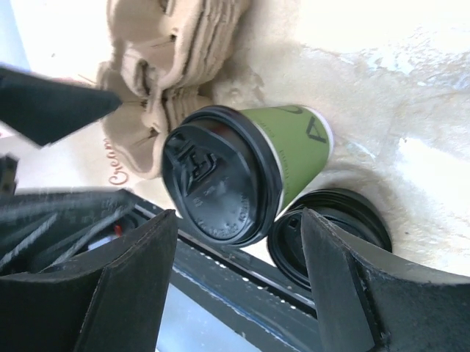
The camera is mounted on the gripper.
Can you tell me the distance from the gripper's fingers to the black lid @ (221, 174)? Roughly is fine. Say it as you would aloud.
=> three centimetres
